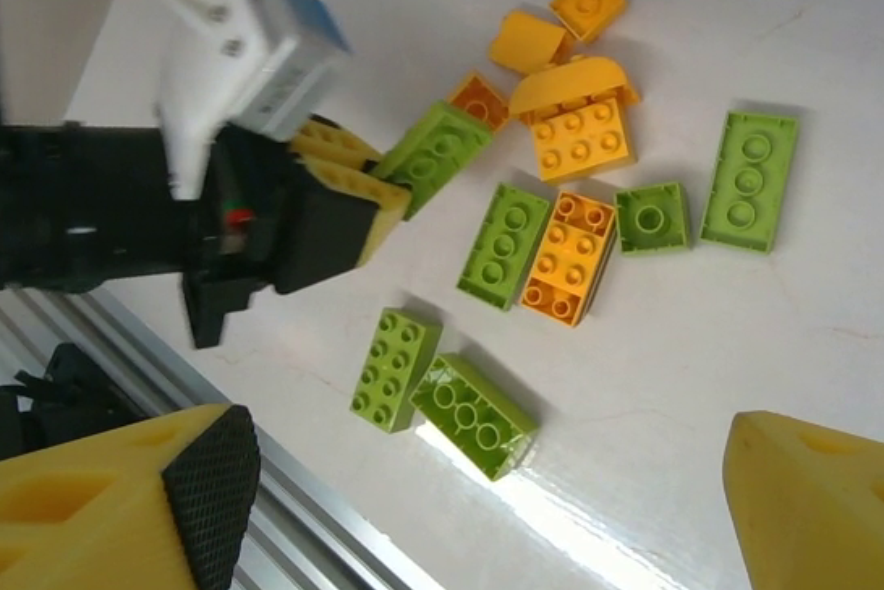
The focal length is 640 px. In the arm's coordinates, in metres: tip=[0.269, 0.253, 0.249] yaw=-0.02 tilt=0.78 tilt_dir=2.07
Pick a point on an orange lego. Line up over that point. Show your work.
Orange lego: pixel (570, 261)
Going straight down, the gripper lands at: (703, 364)
Error right in the picture ≈ -0.059 m
Error up in the picture ≈ 0.050 m
Picture right, in the arm's axes = (cos(yaw), sin(yaw)) = (cos(-0.02), sin(-0.02)) = (1.000, -0.020)
Picture up, in the arm's axes = (-sin(yaw), cos(yaw)) = (0.020, 1.000)
Move = error right · picture right + error up · picture up = -0.059 · (1.000, -0.020) + 0.050 · (0.020, 1.000) = (-0.058, 0.051) m
Target = tip + move = (0.269, 0.253) + (-0.058, 0.051) = (0.211, 0.304) m
Length of the move = √((-0.058)² + 0.051²) = 0.077 m
Already lined up (within 0.02 m)? 0.077 ≥ 0.02, so no
